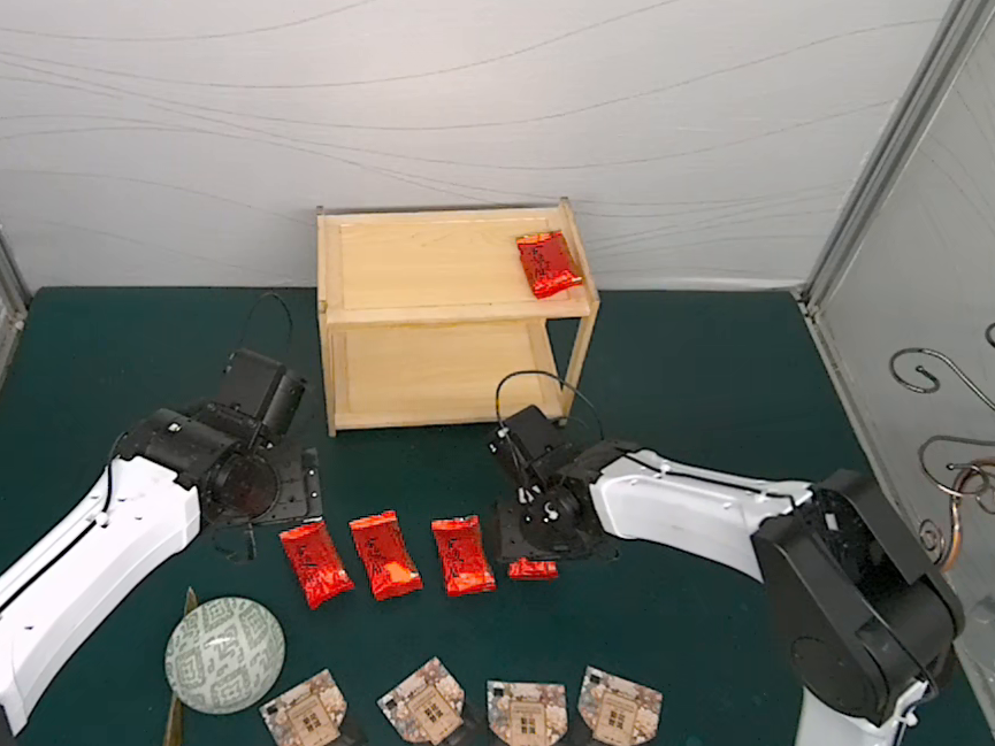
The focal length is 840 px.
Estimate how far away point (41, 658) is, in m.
0.461
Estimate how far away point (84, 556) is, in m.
0.507
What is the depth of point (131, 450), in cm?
56.8
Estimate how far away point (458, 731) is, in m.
0.840
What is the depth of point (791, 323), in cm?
122.8
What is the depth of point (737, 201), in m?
1.187
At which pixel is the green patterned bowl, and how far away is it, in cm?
(223, 656), 88.3 cm
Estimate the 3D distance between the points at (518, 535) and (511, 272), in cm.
29.8
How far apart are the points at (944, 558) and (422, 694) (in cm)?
52.2
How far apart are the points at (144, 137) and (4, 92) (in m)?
0.167
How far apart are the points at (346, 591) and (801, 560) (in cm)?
53.0
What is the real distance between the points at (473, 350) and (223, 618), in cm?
48.7
